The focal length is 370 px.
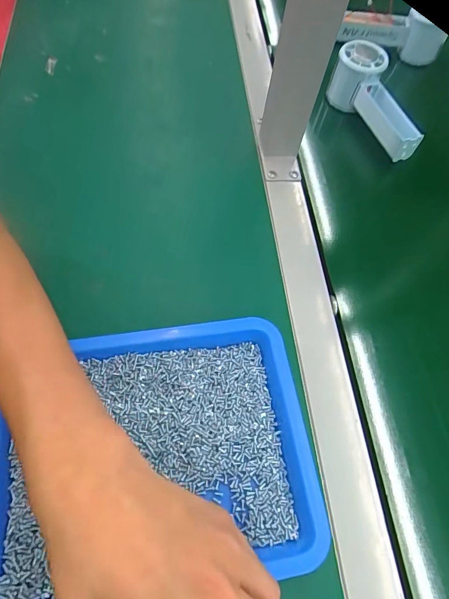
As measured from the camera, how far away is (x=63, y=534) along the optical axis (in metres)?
0.163

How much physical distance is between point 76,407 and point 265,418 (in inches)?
5.70

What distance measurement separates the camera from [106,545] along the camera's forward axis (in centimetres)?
16.1

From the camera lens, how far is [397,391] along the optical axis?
1062mm

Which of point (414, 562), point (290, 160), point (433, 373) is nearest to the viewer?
point (414, 562)

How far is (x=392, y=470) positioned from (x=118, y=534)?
0.720 ft

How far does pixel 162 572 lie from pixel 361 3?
611mm

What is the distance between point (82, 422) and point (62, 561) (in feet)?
0.198

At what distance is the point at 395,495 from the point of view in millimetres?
283

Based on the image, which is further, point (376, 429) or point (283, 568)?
point (376, 429)

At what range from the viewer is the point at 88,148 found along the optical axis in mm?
510

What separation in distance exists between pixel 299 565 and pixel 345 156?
0.533 metres

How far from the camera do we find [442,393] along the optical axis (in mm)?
996

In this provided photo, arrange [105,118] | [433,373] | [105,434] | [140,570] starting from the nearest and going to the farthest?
[140,570] < [105,434] < [105,118] < [433,373]

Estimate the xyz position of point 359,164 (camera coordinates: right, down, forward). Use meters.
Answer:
(0.212, -0.212, 0.587)

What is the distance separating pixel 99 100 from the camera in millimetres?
468

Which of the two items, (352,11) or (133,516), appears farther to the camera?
(352,11)

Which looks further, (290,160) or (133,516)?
(290,160)

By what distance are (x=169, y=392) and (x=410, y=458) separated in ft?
3.275

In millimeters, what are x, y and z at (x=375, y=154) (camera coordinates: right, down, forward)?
(224, -216, 557)

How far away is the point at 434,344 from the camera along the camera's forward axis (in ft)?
3.052

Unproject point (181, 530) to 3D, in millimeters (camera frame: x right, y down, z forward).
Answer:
(-20, 107, 174)

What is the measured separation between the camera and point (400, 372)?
3.363 ft
